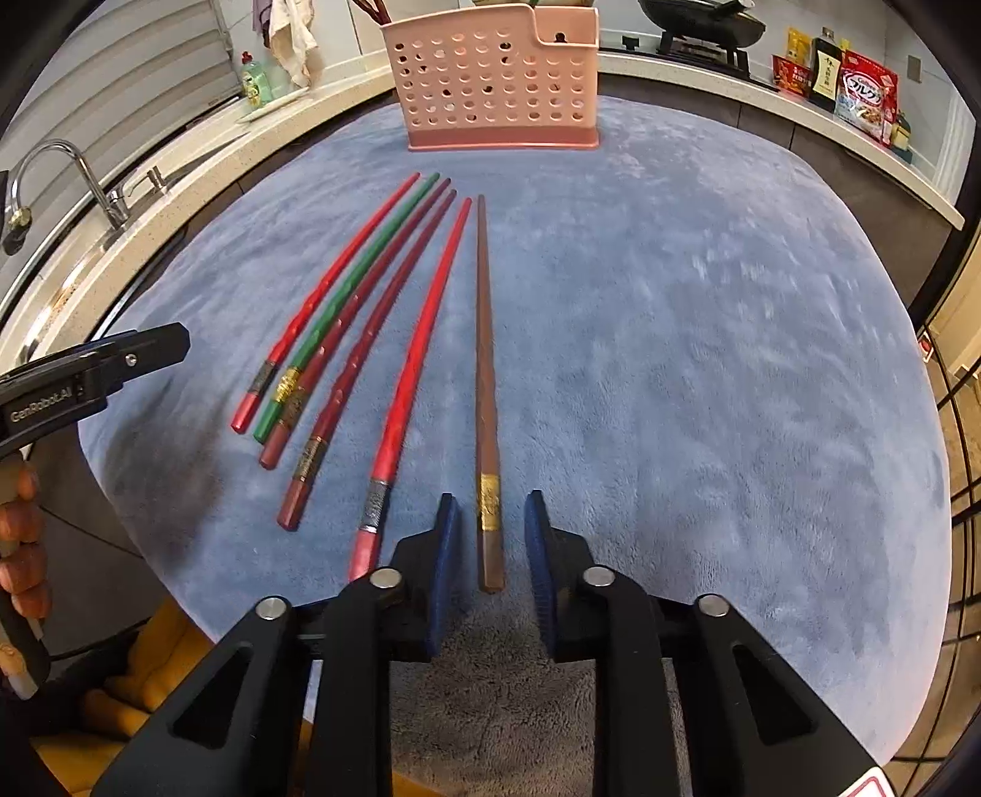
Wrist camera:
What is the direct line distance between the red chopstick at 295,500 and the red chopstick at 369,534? Estimated: 3.6 cm.
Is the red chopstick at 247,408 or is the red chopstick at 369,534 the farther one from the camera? The red chopstick at 247,408 is further away.
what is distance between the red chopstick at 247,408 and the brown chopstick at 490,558 13.6 cm
